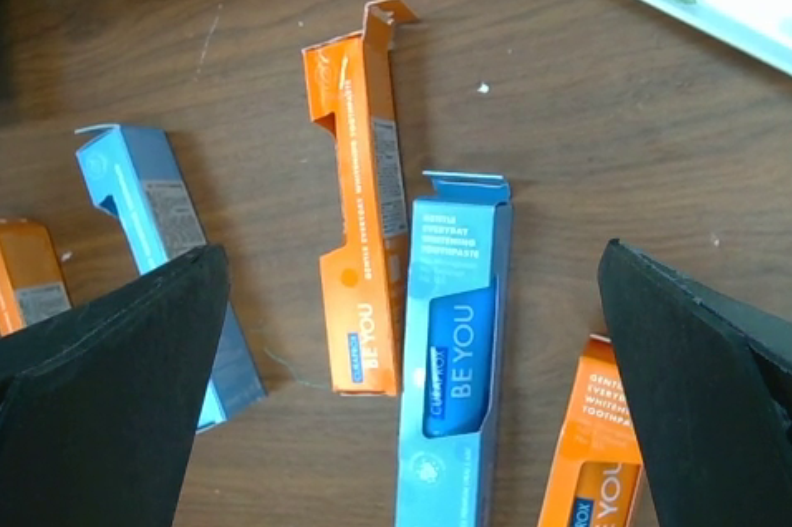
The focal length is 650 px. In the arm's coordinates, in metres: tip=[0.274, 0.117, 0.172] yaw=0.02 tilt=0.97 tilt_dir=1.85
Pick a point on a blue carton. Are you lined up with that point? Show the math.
Blue carton: at (461, 226)
Spot straight below the gripper: (538, 234)
Offset right in the picture ≈ -0.026 m
Offset up in the picture ≈ 0.004 m
Picture right, in the arm's axes = (cos(yaw), sin(yaw)) = (cos(0.02), sin(0.02)) = (1.000, 0.020)
Picture up, in the arm's axes = (-sin(yaw), cos(yaw)) = (-0.020, 1.000)
Move = offset right × picture right + offset up × picture up = -0.026 × (1.000, 0.020) + 0.004 × (-0.020, 1.000) = (-0.026, 0.003) m
New position = tip + move = (0.274, 0.117) + (-0.026, 0.003) = (0.248, 0.120) m
Length of the move = √((-0.026)² + 0.003²) = 0.026 m
Lined up (within 0.02 m)? 0.026 ≥ 0.02, so no
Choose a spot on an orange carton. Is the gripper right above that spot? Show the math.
Orange carton: at (347, 68)
Spot straight below the gripper: (538, 234)
Offset right in the picture ≈ -0.076 m
Offset up in the picture ≈ 0.073 m
Picture right, in the arm's axes = (cos(yaw), sin(yaw)) = (cos(0.02), sin(0.02)) = (1.000, 0.020)
Picture up, in the arm's axes = (-sin(yaw), cos(yaw)) = (-0.020, 1.000)
Move = offset right × picture right + offset up × picture up = -0.076 × (1.000, 0.020) + 0.073 × (-0.020, 1.000) = (-0.077, 0.071) m
New position = tip + move = (0.274, 0.117) + (-0.077, 0.071) = (0.197, 0.188) m
Length of the move = √((-0.077)² + 0.071²) = 0.105 m
Lined up (within 0.02 m)? 0.105 ≥ 0.02, so no
